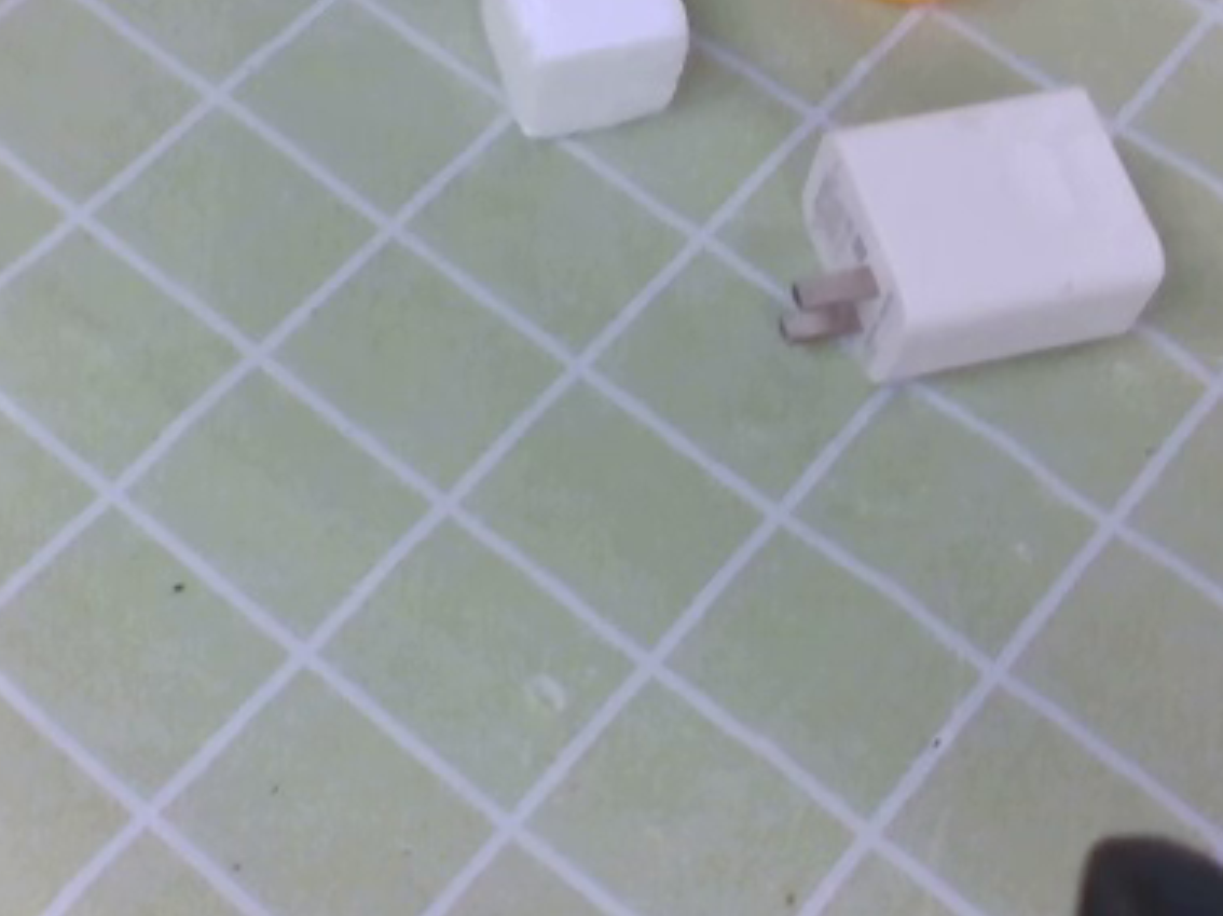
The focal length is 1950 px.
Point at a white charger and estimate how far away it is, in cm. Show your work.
Location: (981, 231)
Opposite edges: (824, 262), (1139, 205)
Size in the image = sqrt((1139 - 824)^2 + (262 - 205)^2) = 320 px
Actual size ≈ 5.9 cm
Distance from the camera = focal length * actual size / size in the image = 1950 * 5.9 / 320 = 36.0 cm
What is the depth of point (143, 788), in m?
0.345
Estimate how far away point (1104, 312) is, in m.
0.378
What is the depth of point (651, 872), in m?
0.341
